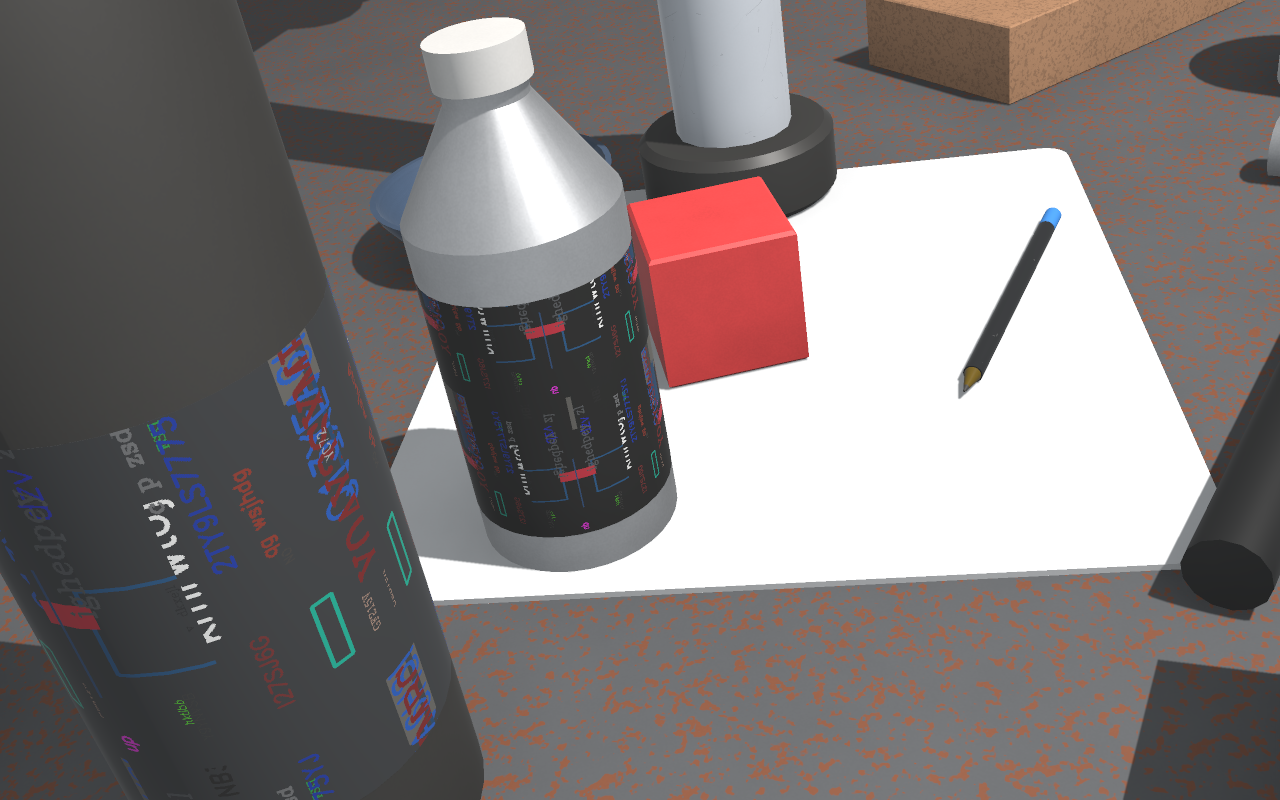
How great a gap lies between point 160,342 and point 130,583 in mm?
54

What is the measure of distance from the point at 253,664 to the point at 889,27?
0.597 m

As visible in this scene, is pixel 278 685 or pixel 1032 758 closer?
pixel 278 685

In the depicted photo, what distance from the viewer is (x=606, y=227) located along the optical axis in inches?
14.64

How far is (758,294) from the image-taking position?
489 millimetres

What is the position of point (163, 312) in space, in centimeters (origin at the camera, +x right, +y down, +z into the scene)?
(-8.7, -1.6, 23.4)

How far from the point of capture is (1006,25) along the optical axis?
26.56 inches

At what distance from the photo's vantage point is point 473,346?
0.379 metres

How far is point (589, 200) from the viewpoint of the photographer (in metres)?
0.367

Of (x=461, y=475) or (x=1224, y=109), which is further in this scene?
(x=1224, y=109)

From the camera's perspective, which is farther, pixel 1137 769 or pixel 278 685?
pixel 1137 769

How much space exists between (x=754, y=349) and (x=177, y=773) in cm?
28.0

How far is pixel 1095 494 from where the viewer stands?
414mm

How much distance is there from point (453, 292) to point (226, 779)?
148 millimetres

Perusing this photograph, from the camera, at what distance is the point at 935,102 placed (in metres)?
0.715

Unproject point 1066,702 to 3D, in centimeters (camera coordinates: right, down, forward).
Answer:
(11.6, 8.2, 34.8)

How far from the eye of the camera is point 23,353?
22.8cm

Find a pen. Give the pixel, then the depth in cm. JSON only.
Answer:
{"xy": [1010, 299], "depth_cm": 50.9}
